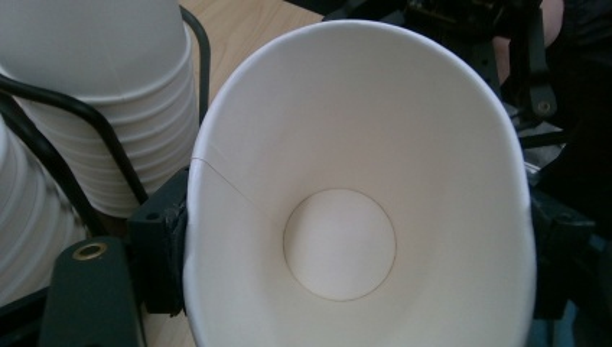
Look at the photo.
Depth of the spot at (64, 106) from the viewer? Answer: Approx. 0.130 m.
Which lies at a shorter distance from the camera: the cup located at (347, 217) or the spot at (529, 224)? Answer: The spot at (529, 224).
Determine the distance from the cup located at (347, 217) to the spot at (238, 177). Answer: Approx. 0.073 m.
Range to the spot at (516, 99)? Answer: Approx. 0.157 m.
